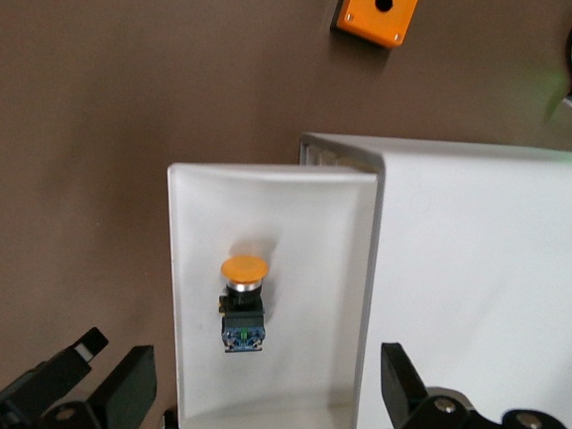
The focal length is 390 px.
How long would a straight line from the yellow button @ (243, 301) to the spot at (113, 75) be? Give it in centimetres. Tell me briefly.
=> Roughly 33.7 cm.
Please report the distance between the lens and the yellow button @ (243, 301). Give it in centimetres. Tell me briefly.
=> Around 31.7 cm.
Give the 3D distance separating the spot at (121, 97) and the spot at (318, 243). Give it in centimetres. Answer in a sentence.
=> My estimate is 32.2 cm.
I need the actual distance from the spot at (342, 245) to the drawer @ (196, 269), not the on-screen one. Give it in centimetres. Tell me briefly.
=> About 13.0 cm.
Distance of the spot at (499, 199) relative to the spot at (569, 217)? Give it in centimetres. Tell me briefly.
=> About 6.9 cm apart.
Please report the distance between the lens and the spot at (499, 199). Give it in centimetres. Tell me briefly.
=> About 27.2 cm.
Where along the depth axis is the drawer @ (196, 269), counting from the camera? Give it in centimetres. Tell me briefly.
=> Somewhere near 33.1 cm.
